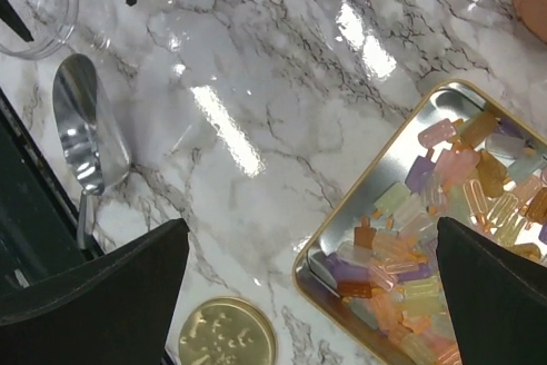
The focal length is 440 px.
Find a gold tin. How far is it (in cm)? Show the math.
Pixel: (227, 338)
Edges: (179, 347), (276, 347)
Apparent span = 276 - 179 = 97 px
Real span ≈ 8.4 cm
Depth = focal length · real span / apparent span = 440 · 8.4 / 97 = 38.1 cm
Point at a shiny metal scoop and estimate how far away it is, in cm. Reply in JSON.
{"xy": [96, 151], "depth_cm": 34.1}
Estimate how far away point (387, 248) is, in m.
0.34
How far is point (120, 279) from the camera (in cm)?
10.1
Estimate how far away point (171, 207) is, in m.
0.37
